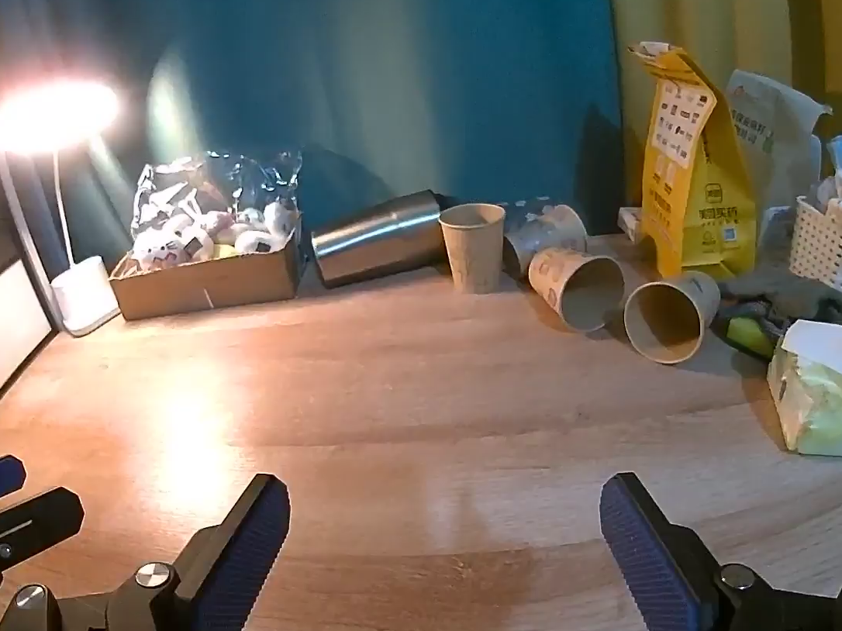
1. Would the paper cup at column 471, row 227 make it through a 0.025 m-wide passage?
nope
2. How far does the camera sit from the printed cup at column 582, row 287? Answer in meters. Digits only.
0.430
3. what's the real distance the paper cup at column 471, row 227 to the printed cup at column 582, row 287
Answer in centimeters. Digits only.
12.6
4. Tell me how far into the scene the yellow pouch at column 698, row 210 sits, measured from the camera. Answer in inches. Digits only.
16.2
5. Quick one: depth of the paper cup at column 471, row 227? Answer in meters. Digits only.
0.467
